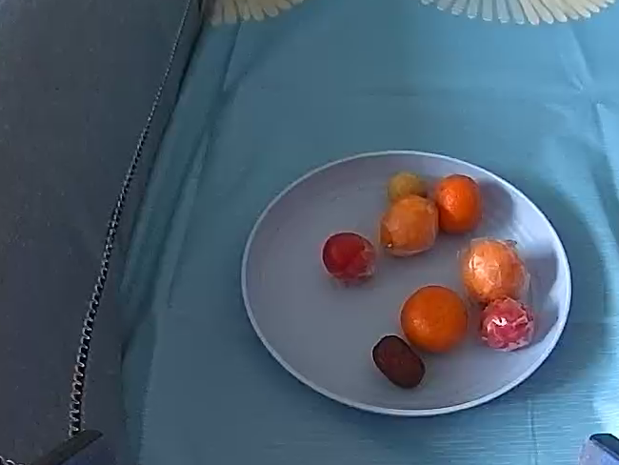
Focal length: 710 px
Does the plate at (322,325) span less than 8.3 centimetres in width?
no
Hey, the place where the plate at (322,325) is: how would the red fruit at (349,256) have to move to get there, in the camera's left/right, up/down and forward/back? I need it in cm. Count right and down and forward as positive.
[-1.5, +4.0, -1.0]
